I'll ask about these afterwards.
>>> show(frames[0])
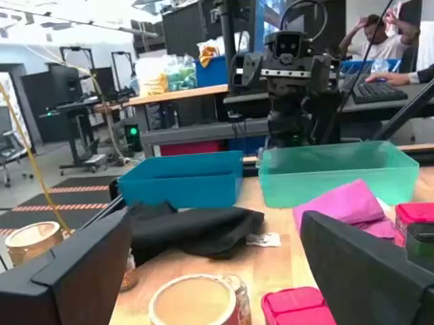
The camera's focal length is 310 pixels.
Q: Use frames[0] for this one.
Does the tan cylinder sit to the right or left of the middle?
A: Left.
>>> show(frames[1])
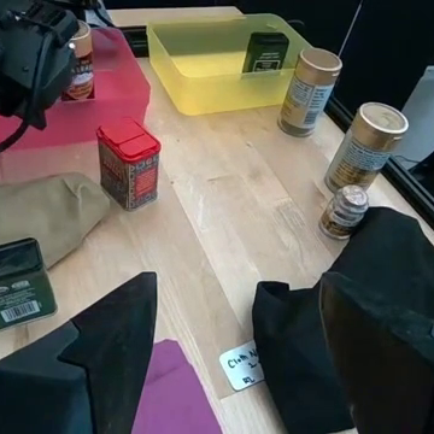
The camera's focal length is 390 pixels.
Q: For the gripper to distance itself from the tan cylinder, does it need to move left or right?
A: Left.
